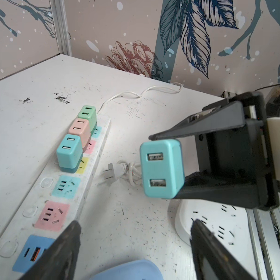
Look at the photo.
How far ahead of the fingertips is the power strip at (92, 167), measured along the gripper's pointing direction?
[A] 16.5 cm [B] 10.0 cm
[A]
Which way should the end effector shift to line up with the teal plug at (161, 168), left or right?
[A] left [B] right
[B]
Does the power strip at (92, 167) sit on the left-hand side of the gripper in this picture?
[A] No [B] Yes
[B]
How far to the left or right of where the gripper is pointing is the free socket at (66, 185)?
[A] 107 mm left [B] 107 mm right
[A]
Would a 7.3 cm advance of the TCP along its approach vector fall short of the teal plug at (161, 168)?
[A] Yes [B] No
[B]
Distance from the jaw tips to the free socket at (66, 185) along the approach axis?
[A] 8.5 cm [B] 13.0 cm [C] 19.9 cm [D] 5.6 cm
[B]
